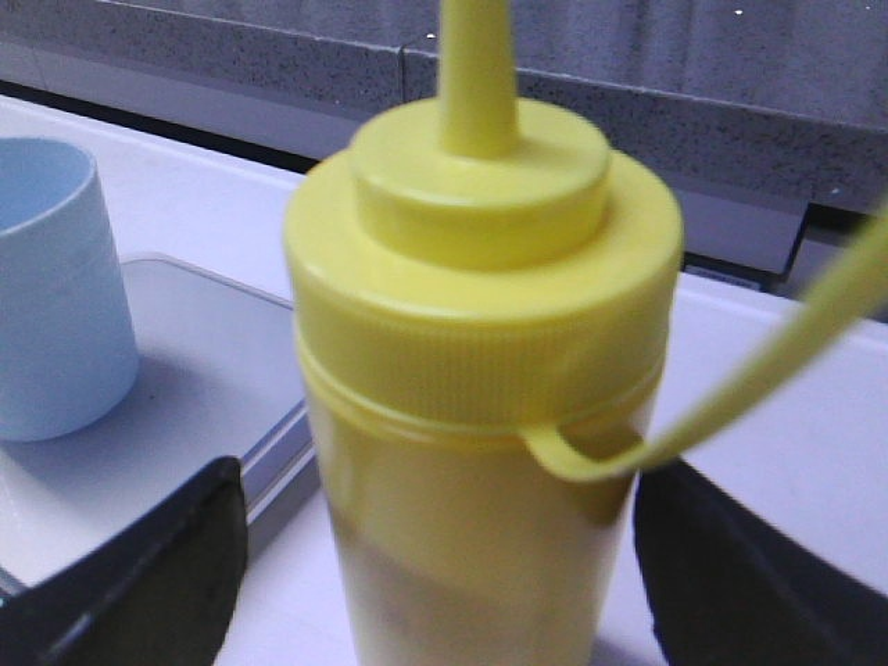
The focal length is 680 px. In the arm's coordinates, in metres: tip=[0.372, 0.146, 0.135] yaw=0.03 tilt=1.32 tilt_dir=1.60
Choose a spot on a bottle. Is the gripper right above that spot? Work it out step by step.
Bottle: pixel (486, 255)
Going straight down, the gripper lands at: (457, 504)
Error right in the picture ≈ 0.004 m
Error up in the picture ≈ 0.001 m
Picture right, in the arm's axes = (cos(yaw), sin(yaw)) = (cos(0.03), sin(0.03)) = (1.000, 0.030)
Picture up, in the arm's axes = (-sin(yaw), cos(yaw)) = (-0.030, 1.000)
Move = error right × picture right + error up × picture up = 0.004 × (1.000, 0.030) + 0.001 × (-0.030, 1.000) = (0.004, 0.001) m
Target = tip + move = (0.372, 0.146) + (0.004, 0.001) = (0.376, 0.147) m
Distance to move = √(0.004² + 0.001²) = 0.004 m
Lined up (within 0.02 m)? 0.004 < 0.02, so yes
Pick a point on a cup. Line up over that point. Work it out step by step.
Cup: pixel (70, 357)
Going straight down, the gripper lands at: (457, 504)
Error right in the picture ≈ -0.121 m
Error up in the picture ≈ 0.095 m
Picture right, in the arm's axes = (cos(yaw), sin(yaw)) = (cos(0.03), sin(0.03)) = (1.000, 0.030)
Picture up, in the arm's axes = (-sin(yaw), cos(yaw)) = (-0.030, 1.000)
Move = error right × picture right + error up × picture up = -0.121 × (1.000, 0.030) + 0.095 × (-0.030, 1.000) = (-0.124, 0.091) m
Target = tip + move = (0.372, 0.146) + (-0.124, 0.091) = (0.248, 0.237) m
Distance to move = √((-0.124)² + 0.091²) = 0.154 m
Lined up before the move (within 0.02 m)? 0.154 ≥ 0.02, so no
